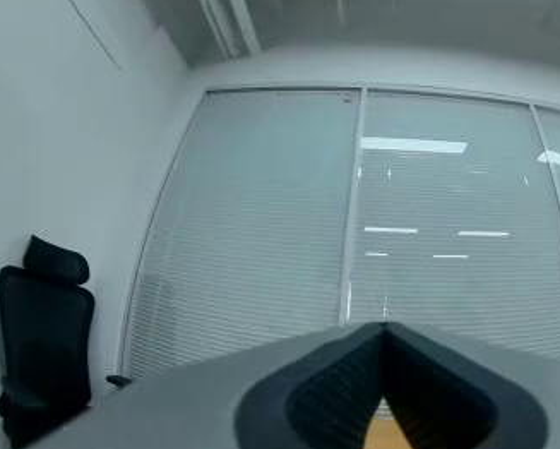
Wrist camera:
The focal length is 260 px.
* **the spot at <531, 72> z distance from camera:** 0.97 m
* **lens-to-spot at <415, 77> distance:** 1.22 m
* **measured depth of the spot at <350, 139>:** 1.23 m
